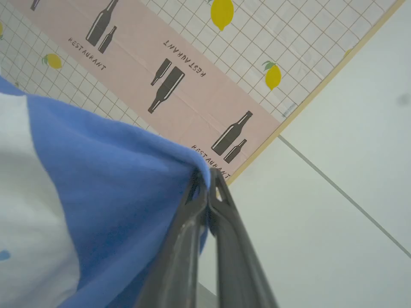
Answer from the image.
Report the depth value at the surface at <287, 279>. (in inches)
40.0 inches
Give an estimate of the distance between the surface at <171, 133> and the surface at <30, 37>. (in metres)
0.650 metres
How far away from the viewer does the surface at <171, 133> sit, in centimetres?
74.7 centimetres
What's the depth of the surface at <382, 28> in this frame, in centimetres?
76.9 centimetres
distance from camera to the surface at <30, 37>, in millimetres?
744 millimetres
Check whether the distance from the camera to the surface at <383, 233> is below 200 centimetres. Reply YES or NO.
YES
